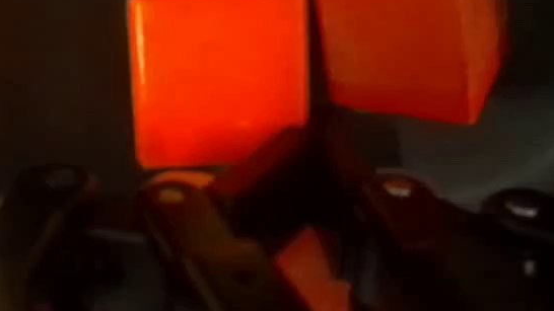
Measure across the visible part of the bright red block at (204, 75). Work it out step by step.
True span ≈ 3.5 cm
Endpoints: (131, 78), (307, 71)
Span in the image = √((307 − 131)² + (78 − 71)²) = 176 px
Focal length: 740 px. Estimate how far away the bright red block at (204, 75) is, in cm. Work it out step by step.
Depth = focal length × true span / span in the image = 740 × 3.5 / 176 = 14.7 cm
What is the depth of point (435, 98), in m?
0.15
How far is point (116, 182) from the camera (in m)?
0.16
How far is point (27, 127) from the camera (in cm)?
14.5
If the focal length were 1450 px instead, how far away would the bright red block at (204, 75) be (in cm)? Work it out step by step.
Depth = focal length × true span / span in the image = 1450 × 3.5 / 176 = 28.8 cm
